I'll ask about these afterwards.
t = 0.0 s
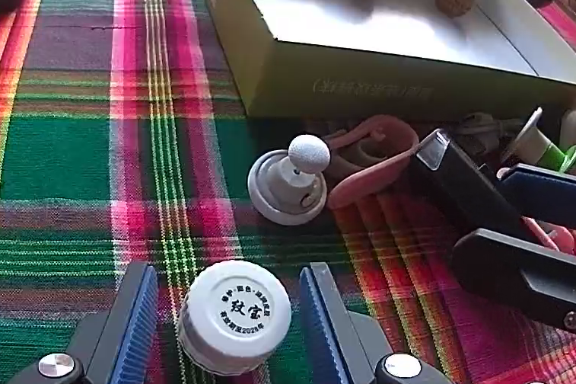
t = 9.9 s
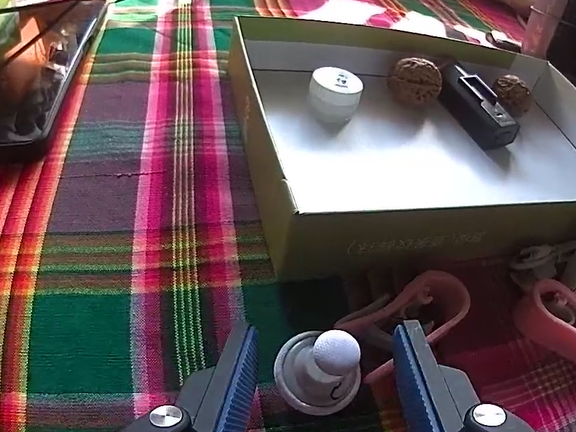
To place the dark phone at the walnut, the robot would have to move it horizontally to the right in the image.
